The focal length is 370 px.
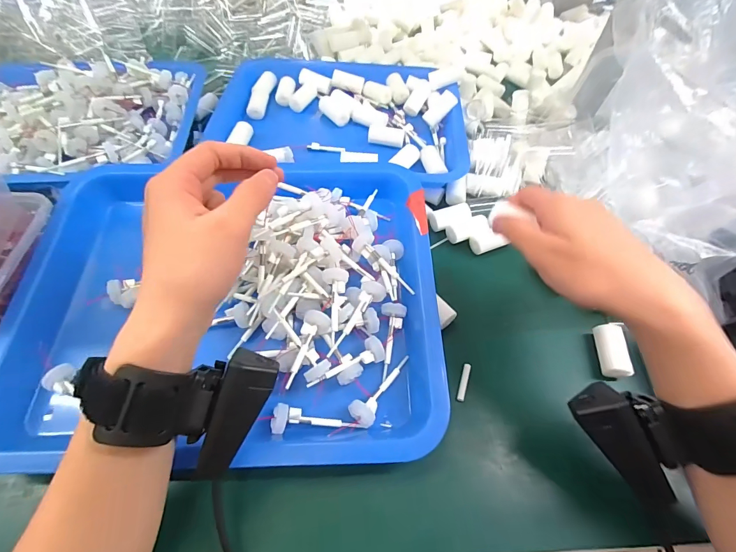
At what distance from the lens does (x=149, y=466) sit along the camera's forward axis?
0.644 ft

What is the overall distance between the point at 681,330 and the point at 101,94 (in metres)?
0.560

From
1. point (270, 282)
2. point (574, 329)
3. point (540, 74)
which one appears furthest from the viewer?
point (540, 74)

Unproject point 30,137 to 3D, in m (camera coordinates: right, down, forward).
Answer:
(-0.331, -0.136, 0.362)

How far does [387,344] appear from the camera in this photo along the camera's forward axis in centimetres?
30.3

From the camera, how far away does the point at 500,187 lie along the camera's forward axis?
39.8 cm

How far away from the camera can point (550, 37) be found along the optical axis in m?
0.572

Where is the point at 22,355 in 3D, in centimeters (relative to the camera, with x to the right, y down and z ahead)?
(-25.9, 6.0, 27.7)

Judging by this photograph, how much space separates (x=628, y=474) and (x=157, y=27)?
0.795 m

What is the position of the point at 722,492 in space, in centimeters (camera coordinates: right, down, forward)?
(19.2, 11.7, 20.0)

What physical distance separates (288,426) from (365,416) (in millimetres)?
57

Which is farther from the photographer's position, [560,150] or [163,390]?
[560,150]

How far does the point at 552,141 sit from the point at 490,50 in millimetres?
237

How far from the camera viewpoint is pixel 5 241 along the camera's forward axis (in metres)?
0.304

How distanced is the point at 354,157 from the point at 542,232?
0.229 m

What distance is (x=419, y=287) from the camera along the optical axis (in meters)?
0.305

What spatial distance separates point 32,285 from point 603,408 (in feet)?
1.391

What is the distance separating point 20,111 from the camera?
14.68 inches

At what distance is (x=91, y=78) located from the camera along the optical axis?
1.350ft

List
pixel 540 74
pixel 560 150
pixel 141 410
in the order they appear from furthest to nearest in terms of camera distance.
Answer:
pixel 540 74
pixel 560 150
pixel 141 410

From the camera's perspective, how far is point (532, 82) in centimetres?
51.5

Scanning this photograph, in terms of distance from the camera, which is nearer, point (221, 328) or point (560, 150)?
point (221, 328)

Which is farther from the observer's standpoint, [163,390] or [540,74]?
[540,74]
